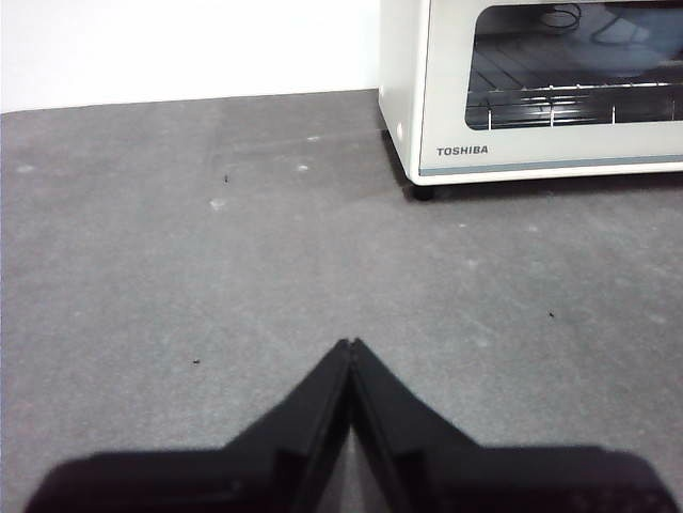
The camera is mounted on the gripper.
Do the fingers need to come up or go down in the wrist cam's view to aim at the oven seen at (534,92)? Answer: up
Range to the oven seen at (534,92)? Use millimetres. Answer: around 363mm
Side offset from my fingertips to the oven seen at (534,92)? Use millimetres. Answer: right: 136mm
